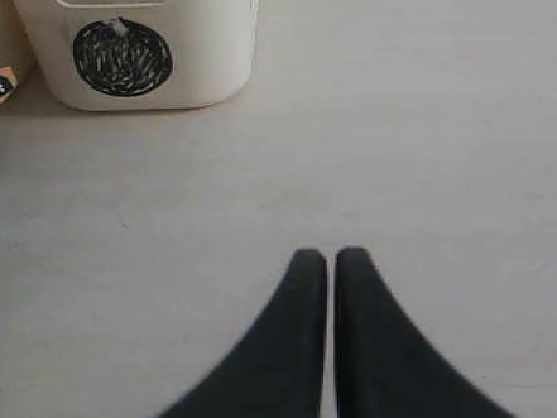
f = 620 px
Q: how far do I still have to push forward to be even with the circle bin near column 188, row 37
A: 32.9 cm
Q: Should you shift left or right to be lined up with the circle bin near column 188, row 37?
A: Left
